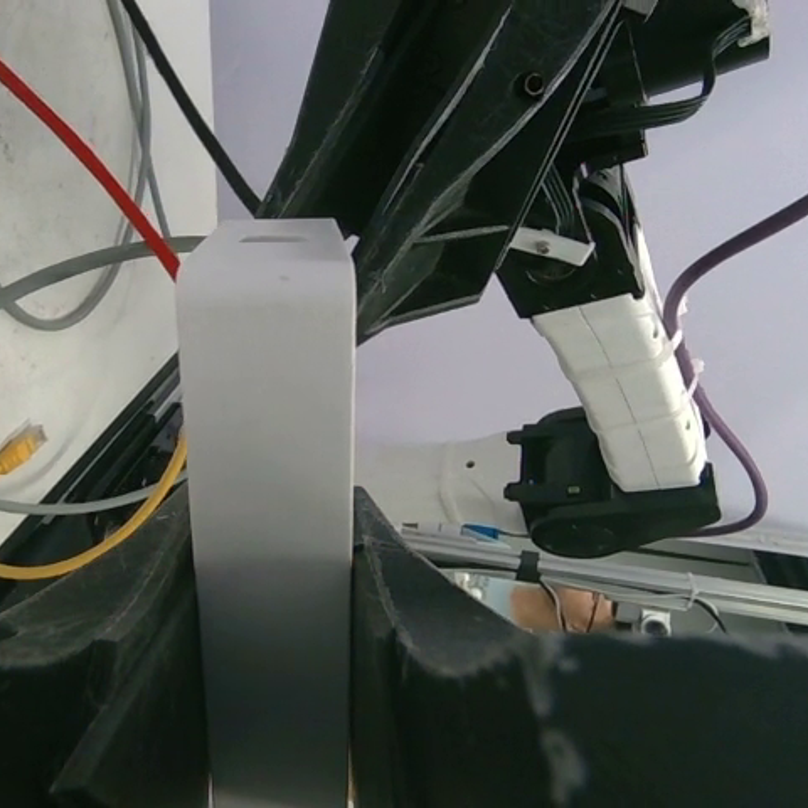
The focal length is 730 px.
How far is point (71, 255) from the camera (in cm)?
50.4
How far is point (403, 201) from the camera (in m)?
0.173
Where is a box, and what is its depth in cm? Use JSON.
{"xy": [268, 423], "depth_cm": 9.4}
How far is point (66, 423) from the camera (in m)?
0.526
